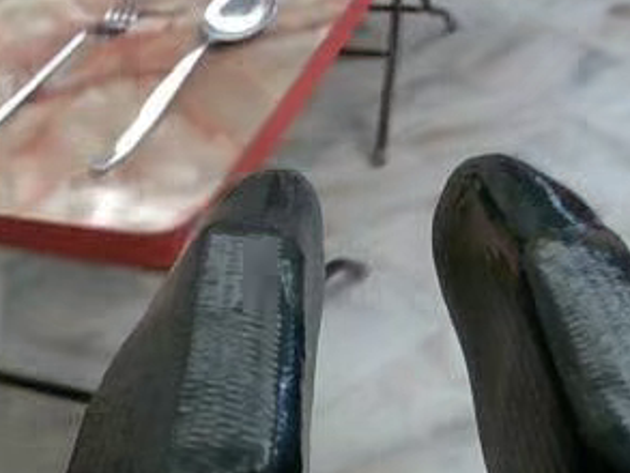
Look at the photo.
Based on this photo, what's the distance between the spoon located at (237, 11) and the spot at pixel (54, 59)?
10.6 centimeters
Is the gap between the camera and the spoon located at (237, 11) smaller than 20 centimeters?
No
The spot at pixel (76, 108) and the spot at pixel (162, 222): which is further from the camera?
The spot at pixel (76, 108)
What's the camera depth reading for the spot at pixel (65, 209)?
36.6 centimeters
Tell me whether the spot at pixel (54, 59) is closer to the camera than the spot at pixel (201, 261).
No
